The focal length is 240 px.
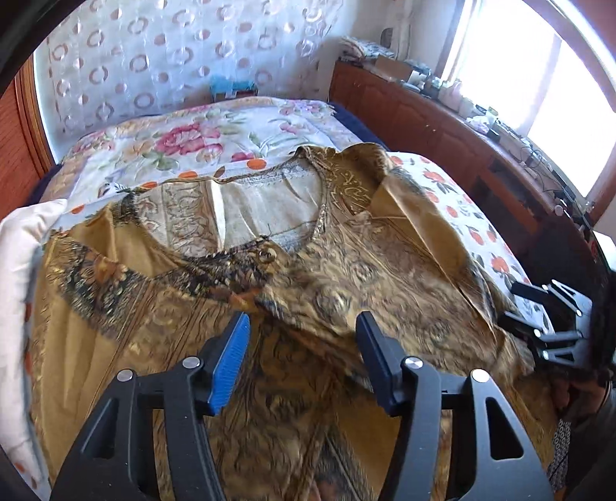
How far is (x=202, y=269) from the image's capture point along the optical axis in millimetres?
141

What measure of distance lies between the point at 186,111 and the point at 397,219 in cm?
108.9

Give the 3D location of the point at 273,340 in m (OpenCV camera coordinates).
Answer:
(-0.015, 0.043, 0.121)

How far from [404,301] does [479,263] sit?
14.5cm

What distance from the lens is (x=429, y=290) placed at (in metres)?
0.161

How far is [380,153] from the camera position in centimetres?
23.3

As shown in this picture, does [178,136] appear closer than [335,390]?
No

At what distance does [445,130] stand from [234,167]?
4.050ft

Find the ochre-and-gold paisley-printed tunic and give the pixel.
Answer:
(308, 278)

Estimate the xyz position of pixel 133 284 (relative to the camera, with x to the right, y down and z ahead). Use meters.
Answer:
(-0.104, 0.016, 0.120)

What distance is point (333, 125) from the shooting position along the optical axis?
92.9cm

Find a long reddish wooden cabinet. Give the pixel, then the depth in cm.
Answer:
(424,116), 102.1 cm

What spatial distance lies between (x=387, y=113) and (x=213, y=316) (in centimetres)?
156.8

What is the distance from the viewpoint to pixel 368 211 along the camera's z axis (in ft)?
0.662

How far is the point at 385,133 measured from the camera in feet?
4.302

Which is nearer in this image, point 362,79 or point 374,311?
point 374,311

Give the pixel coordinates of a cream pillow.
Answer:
(23, 270)

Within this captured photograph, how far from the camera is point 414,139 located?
1138mm

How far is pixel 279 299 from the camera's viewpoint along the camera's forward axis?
0.439 feet

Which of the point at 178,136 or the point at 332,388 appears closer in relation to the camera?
the point at 332,388
